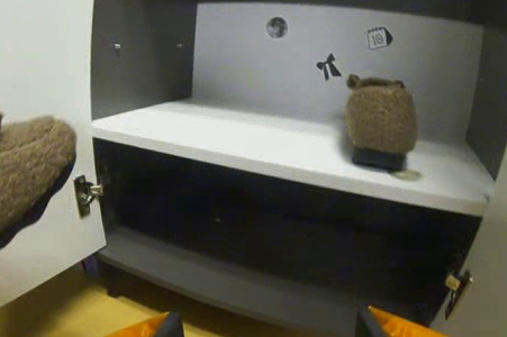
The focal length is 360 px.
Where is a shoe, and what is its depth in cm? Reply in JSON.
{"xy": [381, 124], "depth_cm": 31.3}
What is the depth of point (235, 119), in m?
0.503
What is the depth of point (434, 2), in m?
0.467
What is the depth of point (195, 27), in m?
0.616
